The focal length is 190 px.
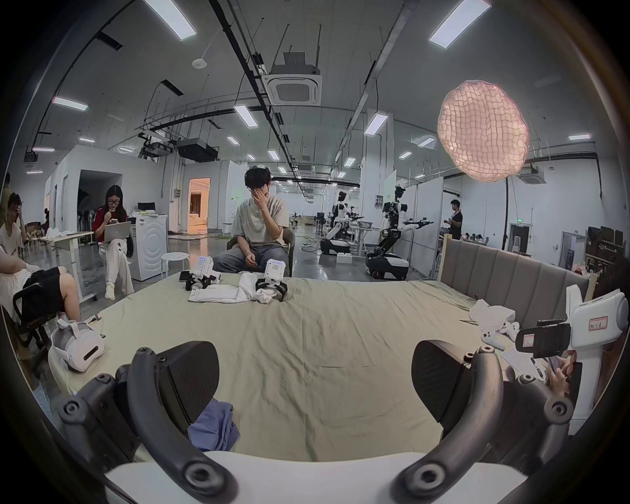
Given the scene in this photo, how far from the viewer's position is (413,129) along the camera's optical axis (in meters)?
5.485

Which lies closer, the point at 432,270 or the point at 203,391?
the point at 203,391

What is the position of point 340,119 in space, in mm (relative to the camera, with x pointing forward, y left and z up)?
(5624, -903, 4819)

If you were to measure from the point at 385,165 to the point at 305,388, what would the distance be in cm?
668.0

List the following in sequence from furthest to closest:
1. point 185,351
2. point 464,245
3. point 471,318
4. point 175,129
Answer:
point 175,129, point 464,245, point 471,318, point 185,351

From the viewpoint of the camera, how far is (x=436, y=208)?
257.6cm

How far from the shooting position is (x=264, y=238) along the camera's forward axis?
1.545 meters

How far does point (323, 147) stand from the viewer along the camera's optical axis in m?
7.034

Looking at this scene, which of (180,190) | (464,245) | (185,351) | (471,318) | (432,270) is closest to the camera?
(185,351)

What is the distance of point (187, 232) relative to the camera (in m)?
6.029

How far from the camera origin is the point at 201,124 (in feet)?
16.162

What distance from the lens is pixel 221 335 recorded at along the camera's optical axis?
533 mm

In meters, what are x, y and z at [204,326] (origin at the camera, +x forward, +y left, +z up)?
(0.558, 0.397, -0.267)

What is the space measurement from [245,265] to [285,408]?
1.204 metres

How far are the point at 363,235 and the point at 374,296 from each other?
3.795m

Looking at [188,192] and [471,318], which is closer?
[471,318]

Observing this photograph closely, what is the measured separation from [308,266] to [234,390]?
118.31 inches

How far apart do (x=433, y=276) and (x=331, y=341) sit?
3007 mm

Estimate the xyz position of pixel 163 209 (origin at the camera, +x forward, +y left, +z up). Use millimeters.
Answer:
(5450, 5796, 1628)

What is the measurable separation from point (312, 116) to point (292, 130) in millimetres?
1055

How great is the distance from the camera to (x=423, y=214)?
3.022 metres

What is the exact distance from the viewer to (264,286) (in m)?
0.883

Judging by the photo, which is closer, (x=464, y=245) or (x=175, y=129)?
(x=464, y=245)
